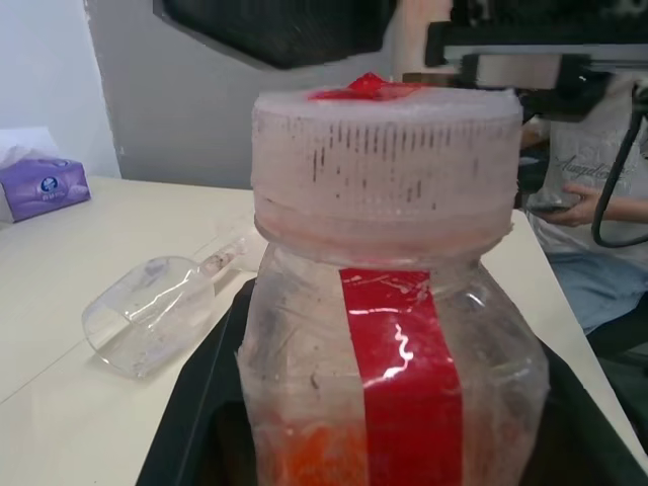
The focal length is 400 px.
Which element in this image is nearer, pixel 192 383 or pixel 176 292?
pixel 192 383

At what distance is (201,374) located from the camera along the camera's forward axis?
0.065m

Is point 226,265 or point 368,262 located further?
point 226,265

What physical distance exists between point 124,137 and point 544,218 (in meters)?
0.921

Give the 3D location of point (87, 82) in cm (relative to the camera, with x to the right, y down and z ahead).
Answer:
(-45.9, -31.6, 77.2)

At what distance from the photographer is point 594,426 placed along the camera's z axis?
6.2cm

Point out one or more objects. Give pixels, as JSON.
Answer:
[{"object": "wine glass", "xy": [153, 309]}, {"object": "red label strip", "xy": [402, 355]}]

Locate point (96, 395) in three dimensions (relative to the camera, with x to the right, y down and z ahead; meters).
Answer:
(-0.154, 0.103, 0.269)

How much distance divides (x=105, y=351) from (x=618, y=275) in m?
0.988

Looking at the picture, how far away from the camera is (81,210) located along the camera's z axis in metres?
0.621

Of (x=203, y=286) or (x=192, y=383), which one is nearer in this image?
(x=192, y=383)

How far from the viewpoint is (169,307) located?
12.27 inches

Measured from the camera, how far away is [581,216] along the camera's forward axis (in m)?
0.837

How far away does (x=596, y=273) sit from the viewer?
0.872 meters

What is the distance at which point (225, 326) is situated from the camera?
72 mm

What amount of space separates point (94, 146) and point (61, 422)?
2.302 feet

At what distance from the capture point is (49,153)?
2.090 feet

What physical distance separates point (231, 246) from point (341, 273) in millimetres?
377
